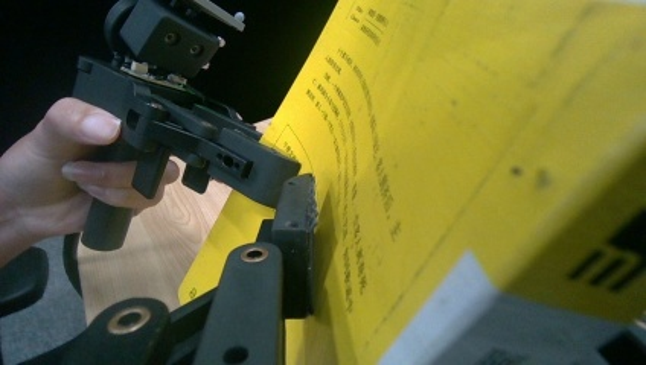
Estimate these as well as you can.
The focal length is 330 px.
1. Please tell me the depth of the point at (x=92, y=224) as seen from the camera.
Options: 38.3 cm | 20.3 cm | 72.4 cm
20.3 cm
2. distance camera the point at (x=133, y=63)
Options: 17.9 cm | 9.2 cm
17.9 cm
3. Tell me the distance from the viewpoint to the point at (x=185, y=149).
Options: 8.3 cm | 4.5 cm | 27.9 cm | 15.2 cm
15.2 cm
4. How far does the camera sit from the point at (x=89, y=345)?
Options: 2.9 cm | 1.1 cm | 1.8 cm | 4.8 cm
4.8 cm
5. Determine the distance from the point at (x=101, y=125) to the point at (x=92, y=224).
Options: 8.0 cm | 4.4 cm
8.0 cm
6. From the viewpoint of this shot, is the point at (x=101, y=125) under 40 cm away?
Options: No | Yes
Yes
